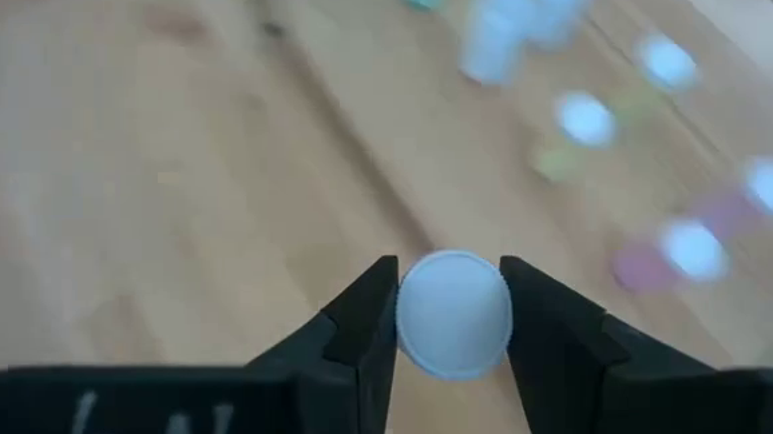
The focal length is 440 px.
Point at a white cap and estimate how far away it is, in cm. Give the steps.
Location: (455, 306)
Edge pixels: (454, 251), (454, 379)
Size in pixels = 379 - 251 = 128 px
Real size: about 2.7 cm
Depth = focal length * real size / size in pixels = 440 * 2.7 / 128 = 9.3 cm
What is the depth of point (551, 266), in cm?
26.2
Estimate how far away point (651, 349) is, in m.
0.062
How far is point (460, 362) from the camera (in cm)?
9.1
